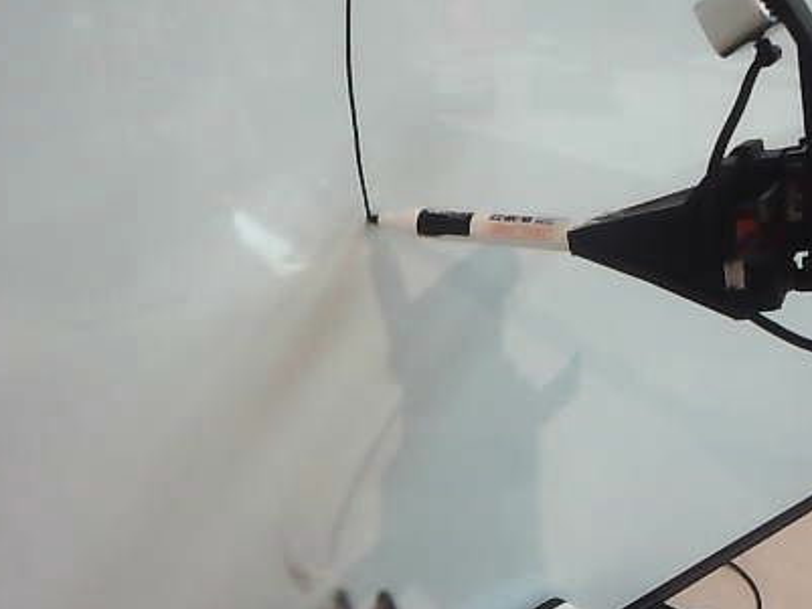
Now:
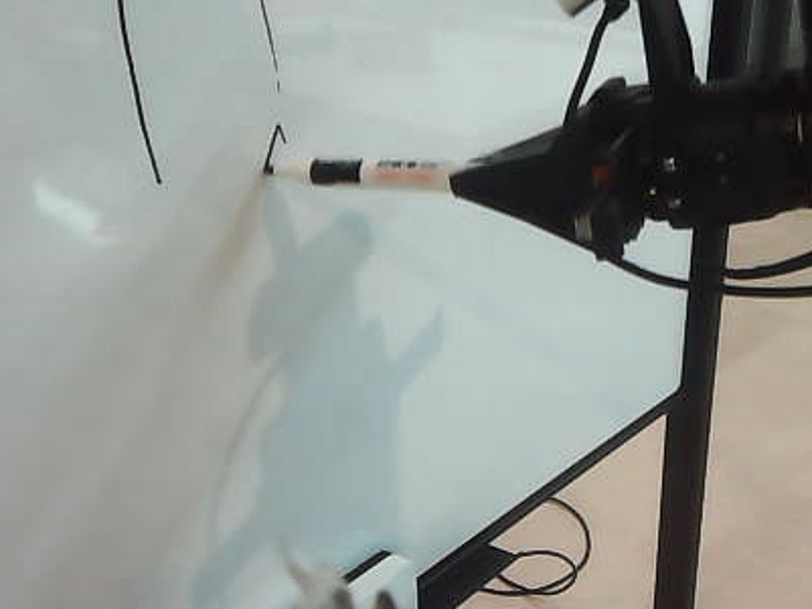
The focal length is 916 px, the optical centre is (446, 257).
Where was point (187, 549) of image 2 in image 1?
[370, 574]
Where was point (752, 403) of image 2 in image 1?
out of view
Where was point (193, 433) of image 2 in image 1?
[383, 462]
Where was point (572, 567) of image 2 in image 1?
out of view
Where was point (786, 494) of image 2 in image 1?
out of view
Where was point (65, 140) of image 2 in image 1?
[290, 177]
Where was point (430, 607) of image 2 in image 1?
out of view
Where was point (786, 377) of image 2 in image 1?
out of view
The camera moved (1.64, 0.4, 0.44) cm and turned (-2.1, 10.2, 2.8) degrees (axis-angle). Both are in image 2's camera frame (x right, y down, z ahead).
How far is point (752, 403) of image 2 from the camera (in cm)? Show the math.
Same point in image 1: out of view, so can't triangulate
Estimated depth: about 201.9 cm
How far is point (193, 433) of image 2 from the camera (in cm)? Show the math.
Same point in image 1: (383, 462)
Lens distortion: small
With the camera's turn undone = (383, 462) rotated by (2.1, -10.2, -2.8) degrees = (226, 439)
Parallax in x = 226 - 193 = 33 px
Pixels from centre = 226 - 446 = -220 px
Depth = (focal length * move right - pixels from centre * move ahead) / parallax = (916 * 1.64 - (-220) * 0.44) / 33 = (1502.24 - (-96.8)) / 33 = 1599.04 / 33 = 48.5 cm
